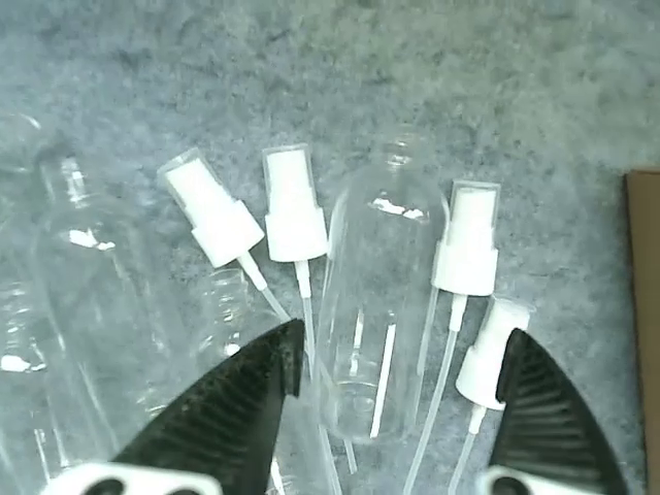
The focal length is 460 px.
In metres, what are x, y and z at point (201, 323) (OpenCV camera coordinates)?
(-0.059, 0.032, 0.197)

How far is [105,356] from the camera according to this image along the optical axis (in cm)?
20.1

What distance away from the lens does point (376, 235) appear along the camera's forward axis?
0.612 ft

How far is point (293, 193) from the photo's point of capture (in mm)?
168

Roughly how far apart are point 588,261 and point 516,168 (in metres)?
0.048

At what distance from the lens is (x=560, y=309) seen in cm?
19.1

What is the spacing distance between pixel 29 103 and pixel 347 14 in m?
0.126

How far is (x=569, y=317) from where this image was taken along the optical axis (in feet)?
0.629

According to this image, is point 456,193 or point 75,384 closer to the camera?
point 456,193

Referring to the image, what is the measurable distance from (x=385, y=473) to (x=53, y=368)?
0.154 meters

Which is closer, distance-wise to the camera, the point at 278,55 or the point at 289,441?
the point at 278,55

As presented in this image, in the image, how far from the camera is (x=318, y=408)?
0.205m

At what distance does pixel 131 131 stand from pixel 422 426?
172mm

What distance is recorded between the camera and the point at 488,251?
0.560 feet

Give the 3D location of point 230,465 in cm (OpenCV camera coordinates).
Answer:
(-1.9, 3.8, 8.1)

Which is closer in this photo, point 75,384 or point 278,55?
point 278,55

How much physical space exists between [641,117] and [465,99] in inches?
2.60

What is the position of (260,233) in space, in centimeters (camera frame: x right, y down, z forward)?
(-3.1, -0.5, 17.5)

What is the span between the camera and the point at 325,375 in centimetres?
20.1

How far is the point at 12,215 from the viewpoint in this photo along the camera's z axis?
0.188 m

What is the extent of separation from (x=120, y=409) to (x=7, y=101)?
13.5 centimetres
